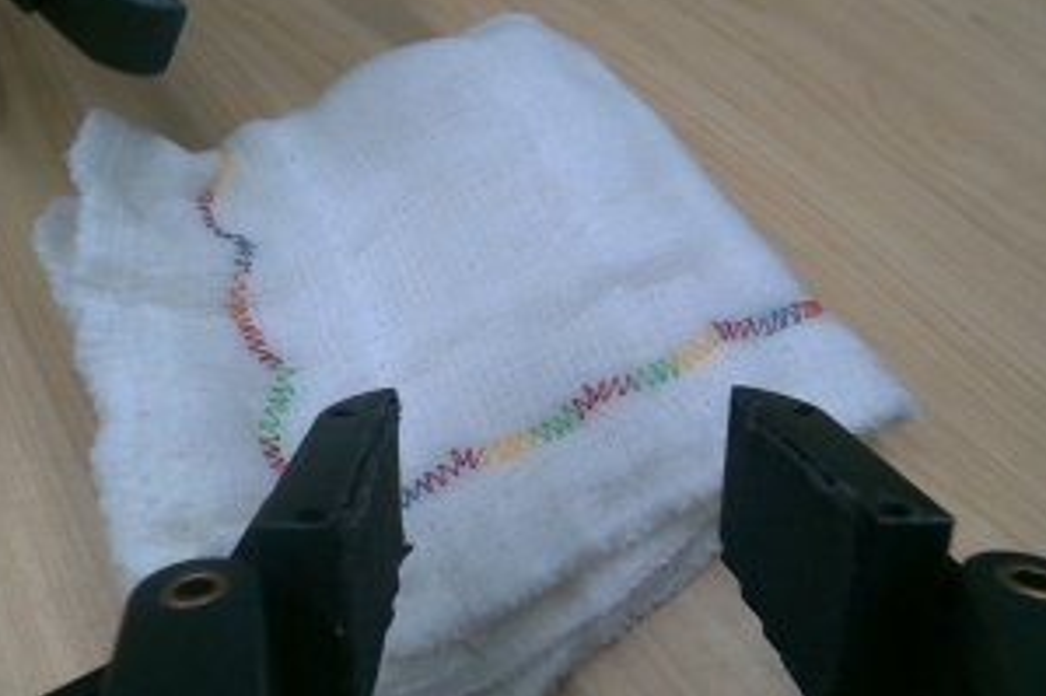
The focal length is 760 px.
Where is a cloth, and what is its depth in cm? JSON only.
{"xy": [460, 239], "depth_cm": 15.2}
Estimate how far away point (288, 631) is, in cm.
6.8
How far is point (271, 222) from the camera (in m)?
0.16
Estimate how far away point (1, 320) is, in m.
0.17
